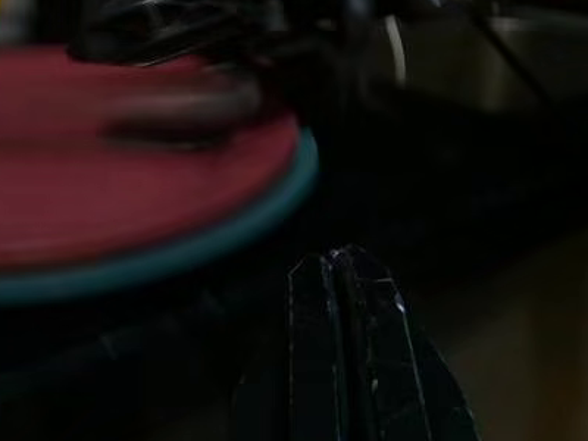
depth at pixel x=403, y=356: 3.0 inches.
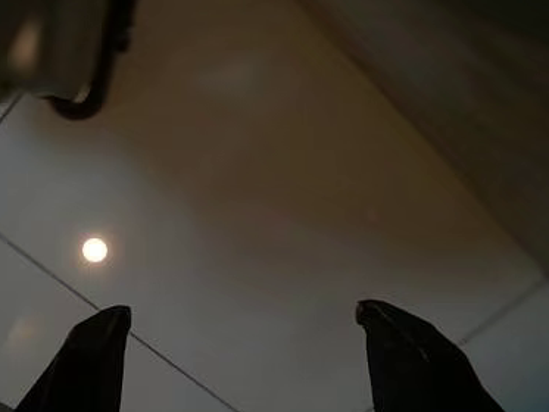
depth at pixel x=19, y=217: 24.8 inches.
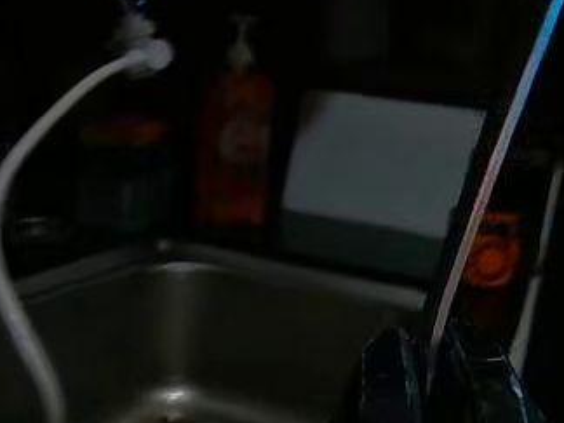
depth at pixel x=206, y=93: 34.9 inches.
